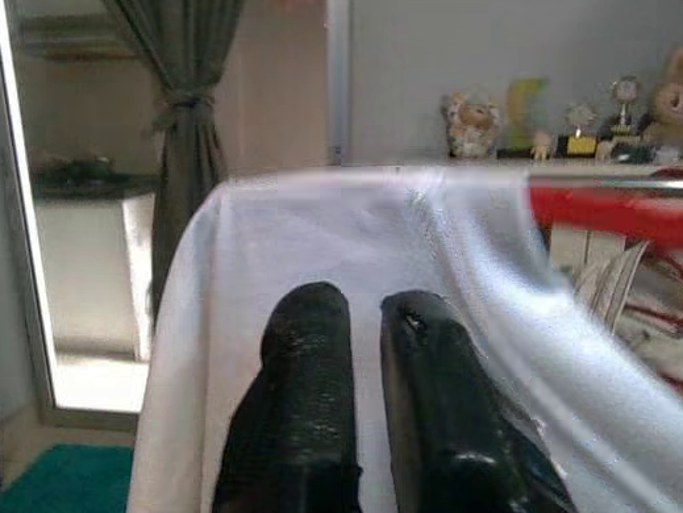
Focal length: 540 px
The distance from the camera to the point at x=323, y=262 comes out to 14.7 centimetres.
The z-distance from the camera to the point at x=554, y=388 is 13.5 centimetres.
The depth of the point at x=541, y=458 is 6.4 centimetres.
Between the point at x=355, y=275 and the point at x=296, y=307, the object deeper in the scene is the point at x=355, y=275.
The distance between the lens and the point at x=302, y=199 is 15.0 centimetres.
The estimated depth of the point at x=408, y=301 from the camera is 8.6 centimetres.
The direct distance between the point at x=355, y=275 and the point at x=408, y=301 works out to 5.8 centimetres.
